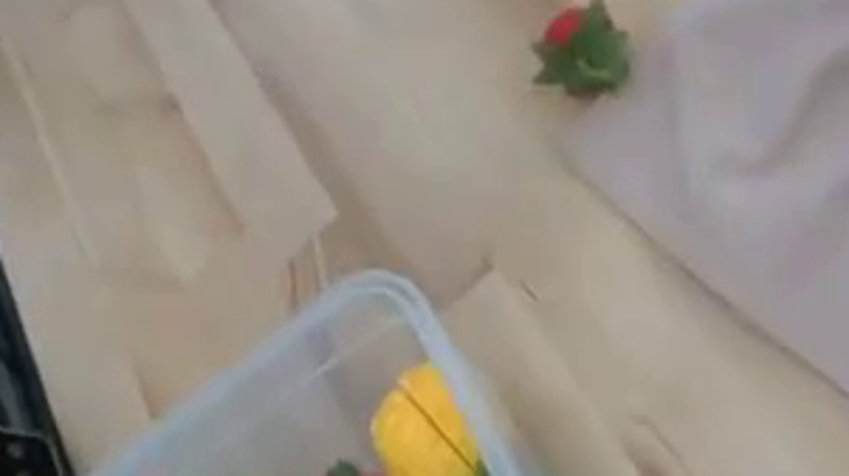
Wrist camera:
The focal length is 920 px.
How far into the scene is the red toy strawberry near <585, 60>, counting from the camera (centimetres)? Reply in plain English.
I'd say 37.1 cm.

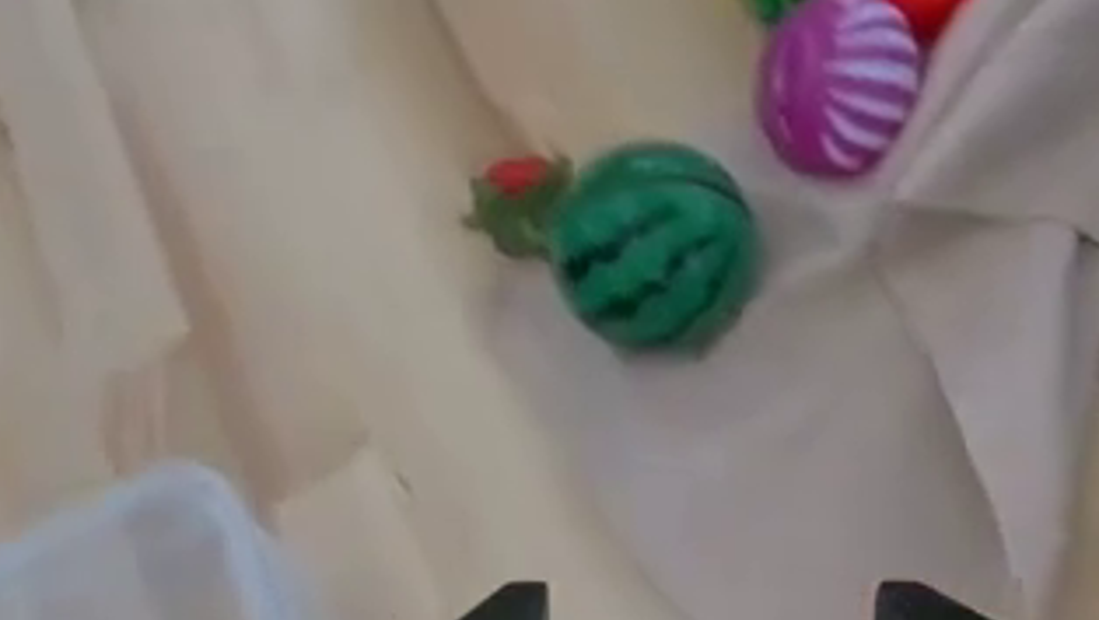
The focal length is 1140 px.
How far into the scene is the beige cloth, counting from the camera (centimetres)? Reply in plain English.
I'd say 34.3 cm.

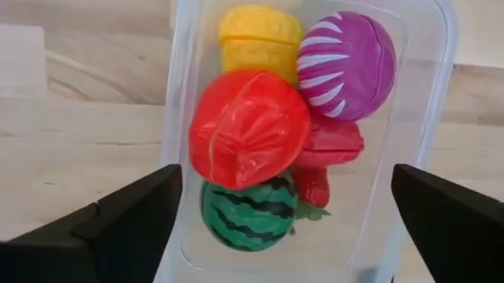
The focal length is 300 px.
How far into the scene is the strawberry near <312, 184>, counting from the camera (centimetres)? Reply in plain English.
I'd say 19.6 cm.

